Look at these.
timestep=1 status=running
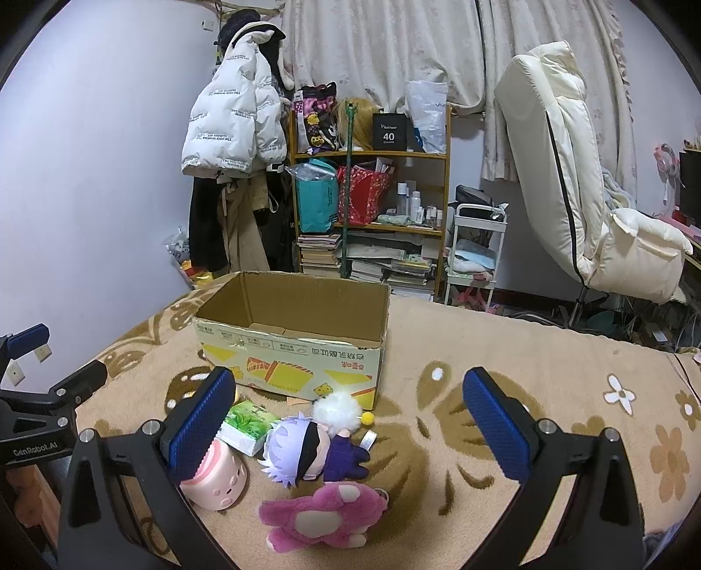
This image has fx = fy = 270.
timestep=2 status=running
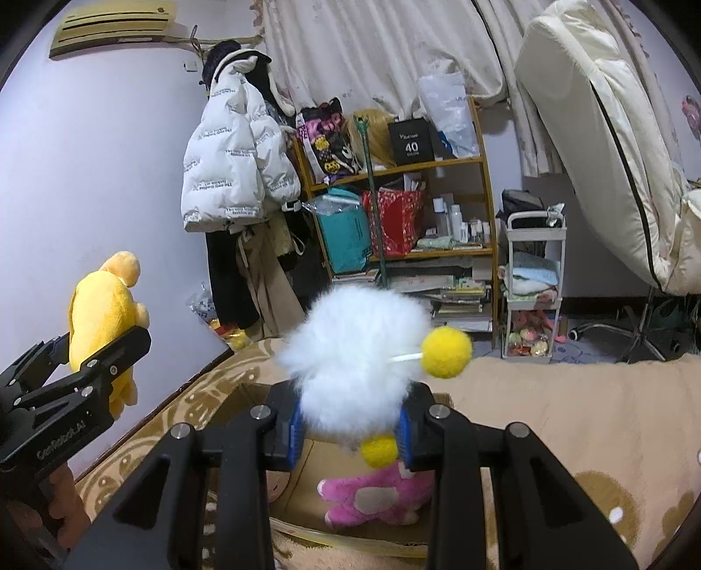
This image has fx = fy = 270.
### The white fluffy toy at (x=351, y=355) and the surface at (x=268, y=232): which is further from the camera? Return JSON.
{"result": "surface at (x=268, y=232)"}

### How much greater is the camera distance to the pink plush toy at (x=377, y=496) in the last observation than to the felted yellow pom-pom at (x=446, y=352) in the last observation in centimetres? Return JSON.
{"result_cm": 11.8}

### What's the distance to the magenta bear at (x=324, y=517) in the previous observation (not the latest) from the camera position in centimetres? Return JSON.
{"result_cm": 17.1}

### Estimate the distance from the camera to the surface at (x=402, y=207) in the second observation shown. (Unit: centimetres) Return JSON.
{"result_cm": 91.2}

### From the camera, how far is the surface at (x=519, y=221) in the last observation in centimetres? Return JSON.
{"result_cm": 64.6}

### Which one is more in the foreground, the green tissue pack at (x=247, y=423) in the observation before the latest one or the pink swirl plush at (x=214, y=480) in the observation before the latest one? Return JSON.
{"result": "pink swirl plush"}

